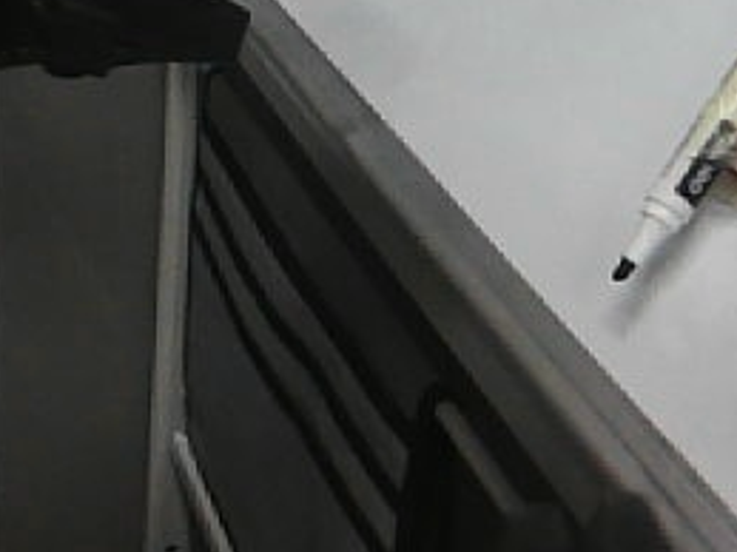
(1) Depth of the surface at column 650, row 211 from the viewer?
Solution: around 41.4 cm
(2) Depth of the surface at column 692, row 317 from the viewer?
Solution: around 40.3 cm
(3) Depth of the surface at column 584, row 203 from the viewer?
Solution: around 46.4 cm
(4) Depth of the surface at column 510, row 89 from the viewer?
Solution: around 53.0 cm
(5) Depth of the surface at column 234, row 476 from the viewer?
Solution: around 96.6 cm
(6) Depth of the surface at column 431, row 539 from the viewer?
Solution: around 64.6 cm
